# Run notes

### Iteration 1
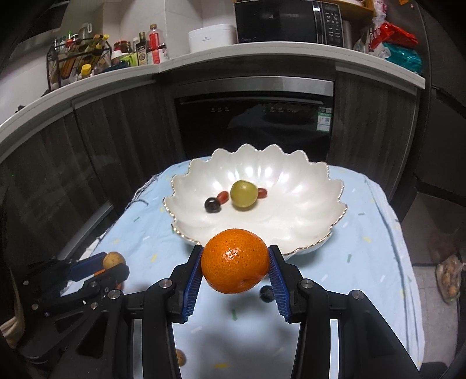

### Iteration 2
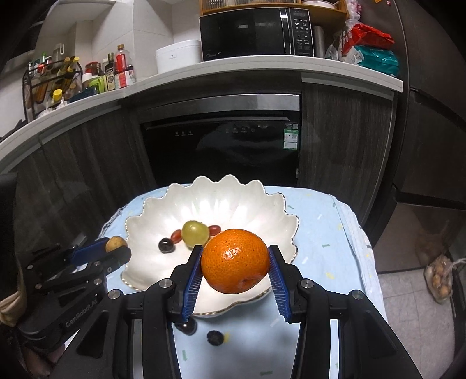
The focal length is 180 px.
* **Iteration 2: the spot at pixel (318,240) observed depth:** 11.2 inches
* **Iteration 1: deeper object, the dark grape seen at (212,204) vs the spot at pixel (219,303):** The dark grape seen at (212,204)
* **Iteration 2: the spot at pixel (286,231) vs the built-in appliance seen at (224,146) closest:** The spot at pixel (286,231)
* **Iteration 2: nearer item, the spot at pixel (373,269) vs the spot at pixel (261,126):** The spot at pixel (373,269)
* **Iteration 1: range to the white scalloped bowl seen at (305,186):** 12.4 inches
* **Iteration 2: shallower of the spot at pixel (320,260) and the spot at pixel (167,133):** The spot at pixel (320,260)
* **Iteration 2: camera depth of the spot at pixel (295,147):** 20.1 inches
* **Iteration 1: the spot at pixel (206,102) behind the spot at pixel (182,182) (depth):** 10.4 inches
